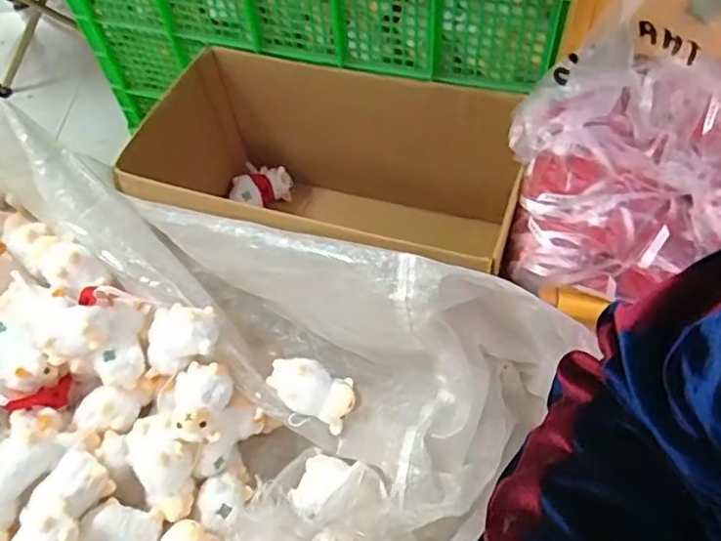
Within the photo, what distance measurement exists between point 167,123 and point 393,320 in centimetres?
45.8

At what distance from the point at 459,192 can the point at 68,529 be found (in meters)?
0.744

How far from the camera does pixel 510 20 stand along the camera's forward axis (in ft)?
2.573

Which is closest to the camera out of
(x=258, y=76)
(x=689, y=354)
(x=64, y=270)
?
(x=689, y=354)

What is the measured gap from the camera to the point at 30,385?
2.537 ft

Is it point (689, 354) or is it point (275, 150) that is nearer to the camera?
point (689, 354)

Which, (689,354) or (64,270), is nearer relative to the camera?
(689,354)

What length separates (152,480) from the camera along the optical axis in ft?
2.411

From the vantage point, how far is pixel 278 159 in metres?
1.108

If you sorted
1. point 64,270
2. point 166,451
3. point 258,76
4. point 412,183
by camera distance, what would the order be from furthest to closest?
point 412,183, point 258,76, point 64,270, point 166,451

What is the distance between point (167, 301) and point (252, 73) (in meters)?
0.387

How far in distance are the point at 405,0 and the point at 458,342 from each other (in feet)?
1.478

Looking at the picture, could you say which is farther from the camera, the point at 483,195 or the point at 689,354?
the point at 483,195

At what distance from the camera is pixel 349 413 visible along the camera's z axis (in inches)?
31.83

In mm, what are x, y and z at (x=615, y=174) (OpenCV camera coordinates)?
(286, -108, 682)

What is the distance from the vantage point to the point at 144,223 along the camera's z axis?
0.831 meters

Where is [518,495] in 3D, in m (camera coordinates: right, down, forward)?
(0.074, 0.106, 0.285)

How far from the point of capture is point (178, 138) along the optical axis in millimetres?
903

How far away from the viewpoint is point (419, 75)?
885 millimetres

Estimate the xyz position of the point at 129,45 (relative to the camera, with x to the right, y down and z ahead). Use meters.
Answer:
(-0.392, -0.383, 1.033)

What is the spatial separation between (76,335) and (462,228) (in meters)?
0.660

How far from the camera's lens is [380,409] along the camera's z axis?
29.90 inches

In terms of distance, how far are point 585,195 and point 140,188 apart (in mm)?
564
